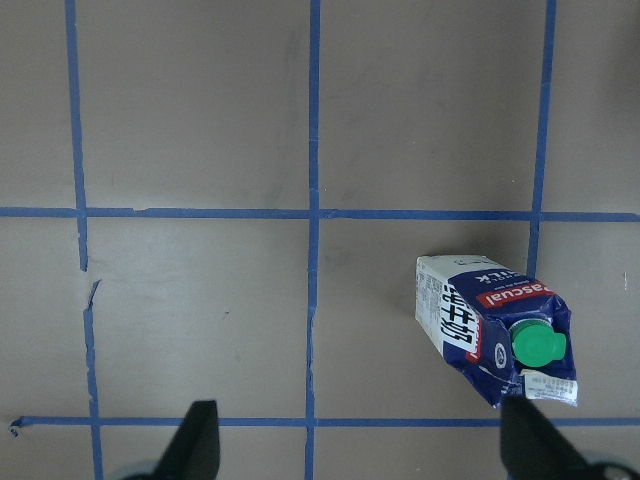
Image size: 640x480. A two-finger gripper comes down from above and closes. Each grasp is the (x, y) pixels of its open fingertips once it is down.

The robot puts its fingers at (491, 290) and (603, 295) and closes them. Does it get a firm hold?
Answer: No

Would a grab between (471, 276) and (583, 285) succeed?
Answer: No

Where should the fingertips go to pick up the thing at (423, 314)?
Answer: [[475, 408], [575, 338]]

